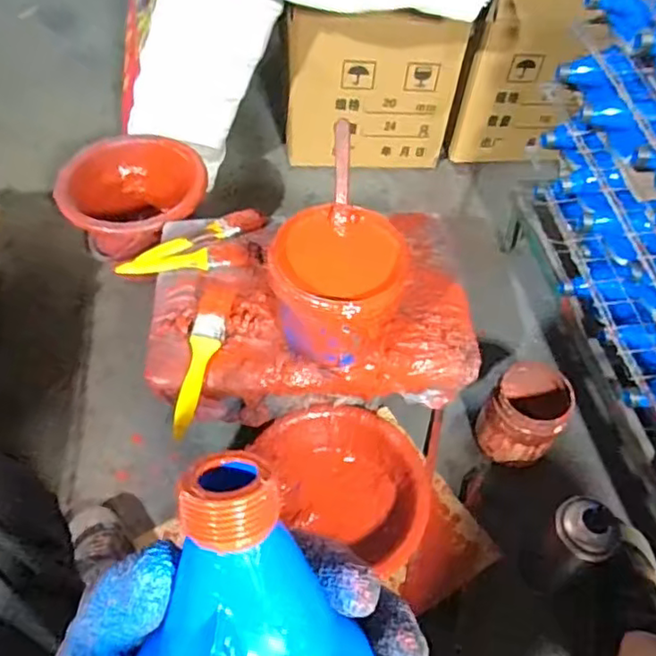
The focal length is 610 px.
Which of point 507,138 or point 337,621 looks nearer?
point 337,621

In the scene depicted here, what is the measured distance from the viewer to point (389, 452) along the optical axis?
0.77 metres

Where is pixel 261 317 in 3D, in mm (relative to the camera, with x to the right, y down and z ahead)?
(-80, -12, 734)

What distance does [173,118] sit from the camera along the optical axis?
1.02m

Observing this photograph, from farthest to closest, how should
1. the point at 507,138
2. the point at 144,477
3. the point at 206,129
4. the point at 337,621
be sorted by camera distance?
the point at 507,138 → the point at 206,129 → the point at 144,477 → the point at 337,621

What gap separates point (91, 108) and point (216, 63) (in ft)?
1.88

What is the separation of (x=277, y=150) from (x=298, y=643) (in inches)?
45.30

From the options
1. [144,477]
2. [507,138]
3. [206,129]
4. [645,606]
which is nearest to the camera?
[645,606]

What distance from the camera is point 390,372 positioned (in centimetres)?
70.7

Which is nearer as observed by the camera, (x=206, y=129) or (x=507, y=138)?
(x=206, y=129)

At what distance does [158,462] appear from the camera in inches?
32.26

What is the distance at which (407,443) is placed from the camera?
76.0 cm

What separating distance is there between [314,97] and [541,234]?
17.92 inches

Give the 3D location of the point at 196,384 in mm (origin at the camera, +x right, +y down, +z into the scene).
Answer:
(-146, 63, 679)

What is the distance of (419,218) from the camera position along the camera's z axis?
878mm

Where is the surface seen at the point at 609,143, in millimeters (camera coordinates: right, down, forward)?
(362, -238, 790)

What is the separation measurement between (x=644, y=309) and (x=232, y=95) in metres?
0.69

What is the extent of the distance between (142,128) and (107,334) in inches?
14.15

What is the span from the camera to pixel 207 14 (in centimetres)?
87.4

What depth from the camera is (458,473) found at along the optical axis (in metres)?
0.83

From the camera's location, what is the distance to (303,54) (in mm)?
998

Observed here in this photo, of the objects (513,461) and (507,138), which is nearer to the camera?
(513,461)

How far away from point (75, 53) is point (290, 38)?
683 millimetres
